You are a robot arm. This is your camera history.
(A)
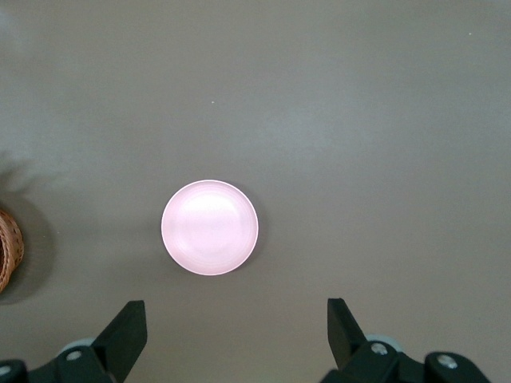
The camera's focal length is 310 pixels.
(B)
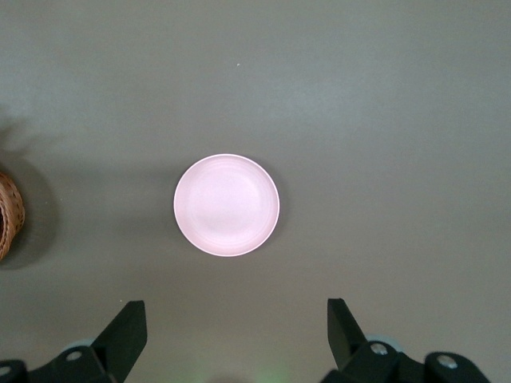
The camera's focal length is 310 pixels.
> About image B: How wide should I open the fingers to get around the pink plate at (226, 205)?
~199 mm
